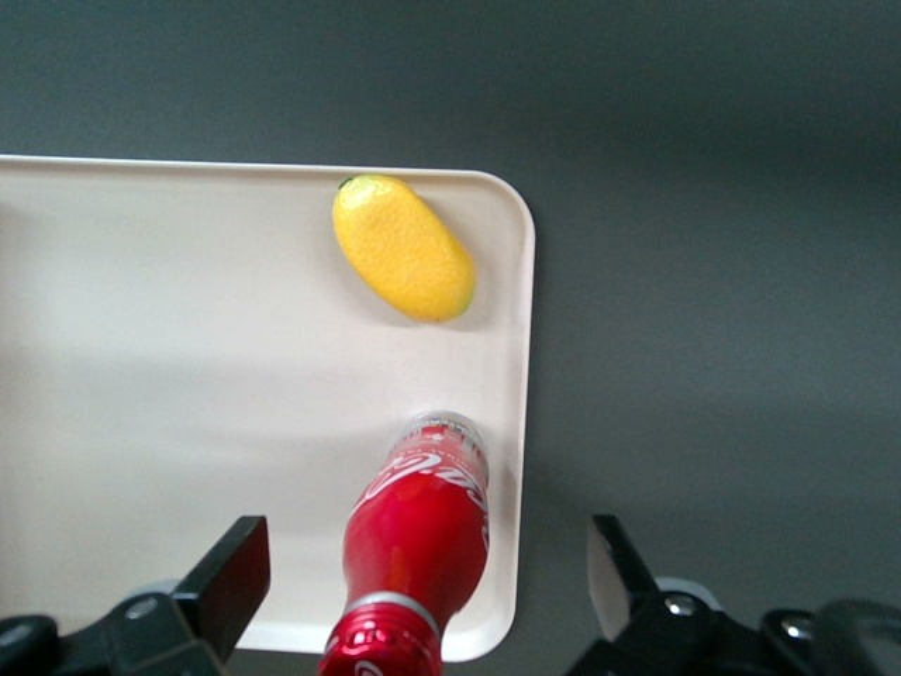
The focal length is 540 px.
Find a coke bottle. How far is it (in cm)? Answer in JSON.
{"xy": [418, 544], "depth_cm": 16.1}
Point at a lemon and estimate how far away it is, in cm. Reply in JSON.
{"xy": [404, 265], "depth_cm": 25.1}
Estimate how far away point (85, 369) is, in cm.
30.2
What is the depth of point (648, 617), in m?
0.09
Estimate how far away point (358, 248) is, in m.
0.25
